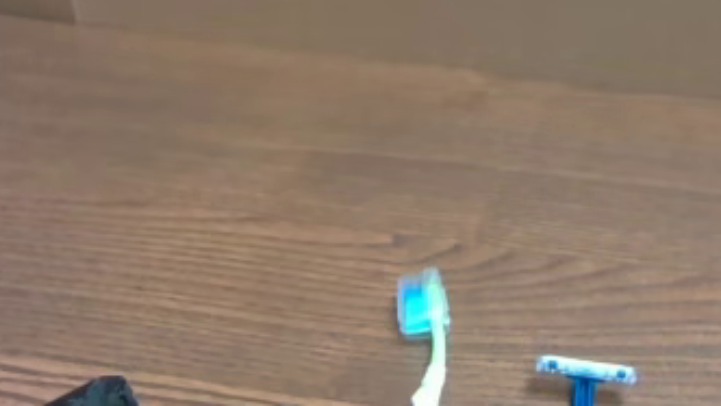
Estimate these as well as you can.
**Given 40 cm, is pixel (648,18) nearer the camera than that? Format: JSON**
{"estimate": false}

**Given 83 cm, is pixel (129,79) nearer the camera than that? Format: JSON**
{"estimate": true}

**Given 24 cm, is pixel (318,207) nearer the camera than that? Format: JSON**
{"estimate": false}

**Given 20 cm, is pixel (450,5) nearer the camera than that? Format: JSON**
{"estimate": false}

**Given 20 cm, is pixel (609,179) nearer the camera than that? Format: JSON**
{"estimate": false}

